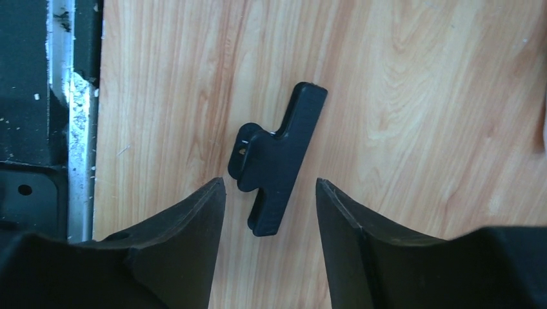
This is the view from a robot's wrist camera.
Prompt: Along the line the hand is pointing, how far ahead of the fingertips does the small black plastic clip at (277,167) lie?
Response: 19 millimeters

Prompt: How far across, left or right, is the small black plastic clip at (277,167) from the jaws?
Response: Right by 10 millimeters

